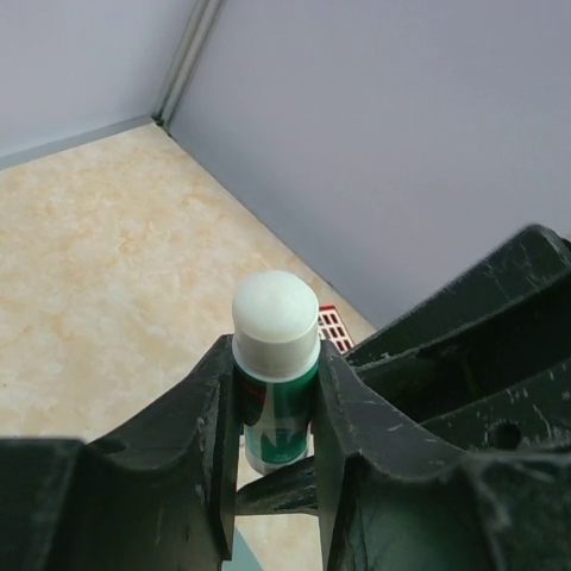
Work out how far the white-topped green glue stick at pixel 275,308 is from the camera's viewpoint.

about 104 millimetres

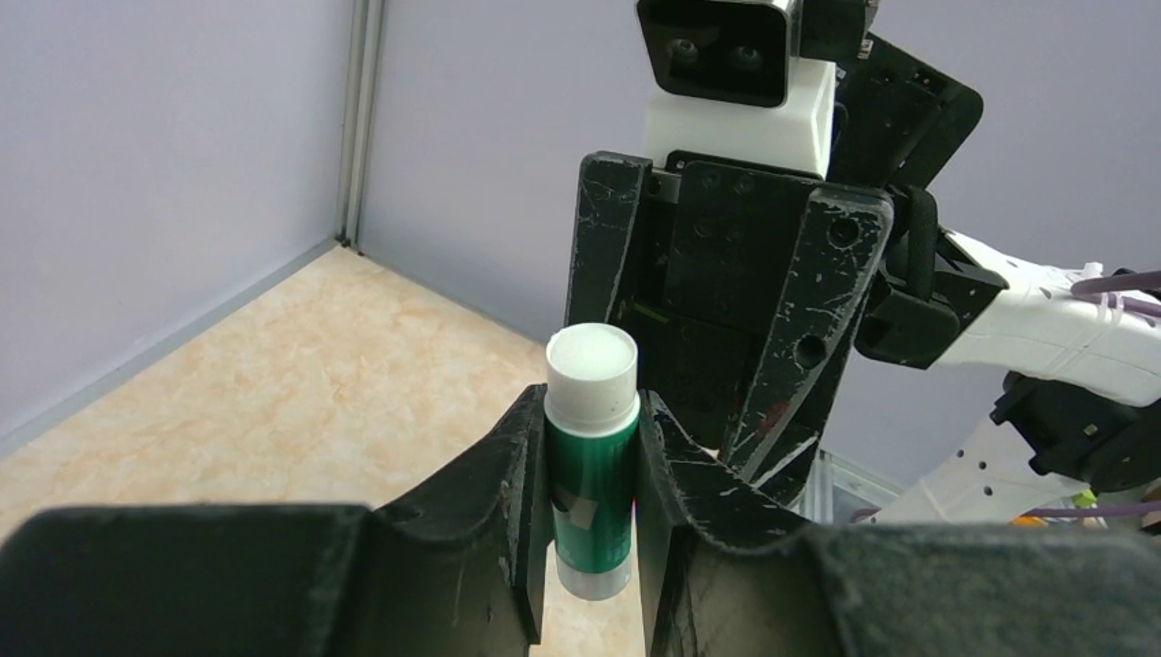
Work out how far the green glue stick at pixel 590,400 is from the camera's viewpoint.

about 109 millimetres

